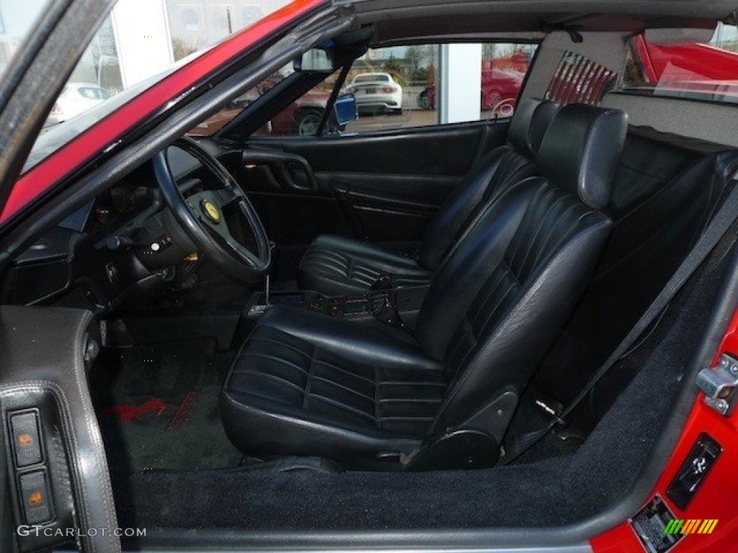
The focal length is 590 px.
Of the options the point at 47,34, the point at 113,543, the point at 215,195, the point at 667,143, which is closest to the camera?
the point at 47,34

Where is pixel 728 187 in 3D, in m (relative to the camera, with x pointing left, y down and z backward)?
(-0.76, -0.19, -1.24)

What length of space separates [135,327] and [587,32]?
85.4 inches

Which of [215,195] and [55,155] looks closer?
[55,155]

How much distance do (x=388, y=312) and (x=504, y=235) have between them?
0.69 metres

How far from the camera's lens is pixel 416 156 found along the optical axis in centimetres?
327

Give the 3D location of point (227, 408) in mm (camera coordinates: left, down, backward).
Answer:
(350, 327, -1461)

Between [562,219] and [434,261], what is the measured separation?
1.23m

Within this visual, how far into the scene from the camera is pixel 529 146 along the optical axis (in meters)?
2.04

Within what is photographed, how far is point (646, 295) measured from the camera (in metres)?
1.45

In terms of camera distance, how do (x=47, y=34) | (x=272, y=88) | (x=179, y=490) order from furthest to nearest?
1. (x=272, y=88)
2. (x=179, y=490)
3. (x=47, y=34)

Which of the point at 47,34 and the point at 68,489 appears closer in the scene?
the point at 47,34

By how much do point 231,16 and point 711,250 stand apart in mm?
1523

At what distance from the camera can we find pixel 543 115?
189 cm

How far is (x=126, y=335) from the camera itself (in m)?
2.40

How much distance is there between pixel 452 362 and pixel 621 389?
47cm

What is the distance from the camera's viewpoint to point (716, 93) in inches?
69.2

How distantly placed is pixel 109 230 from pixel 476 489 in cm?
116

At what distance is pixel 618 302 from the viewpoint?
157 centimetres

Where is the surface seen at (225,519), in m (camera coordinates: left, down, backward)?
(0.27, 0.45, -1.10)

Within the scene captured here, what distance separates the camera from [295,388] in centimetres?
159

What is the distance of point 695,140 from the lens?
1.61 metres

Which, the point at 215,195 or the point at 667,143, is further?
the point at 215,195
